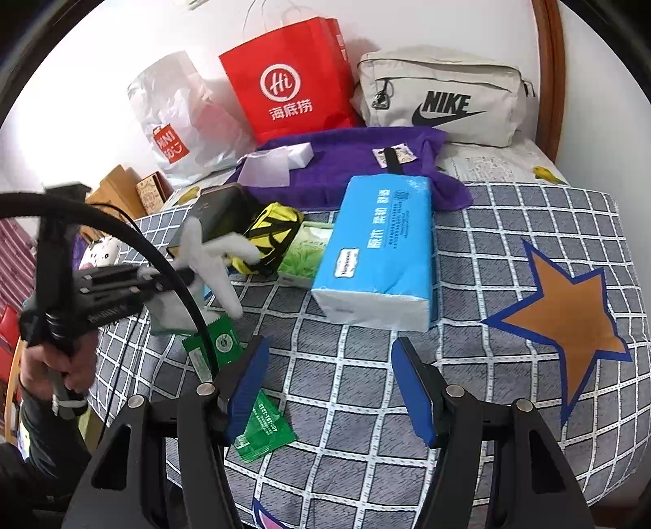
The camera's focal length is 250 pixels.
Point (196, 245) and point (436, 409) differ in depth, and the closer of them is point (436, 409).
The camera's distance to the checked bedspread at (488, 244) is greater than its distance to point (370, 342) by 3.0 centimetres.
In this photo, of point (173, 305) and point (255, 347), the more distant one is point (173, 305).
Measured from the camera, point (314, 360) is 20.9 centimetres away.
Along the camera's viewing axis, point (134, 150) is 66.7 centimetres out.
Measured in 3D, the distance from point (436, 409) to the checked bedspread at (488, 244) is 22.8 centimetres.
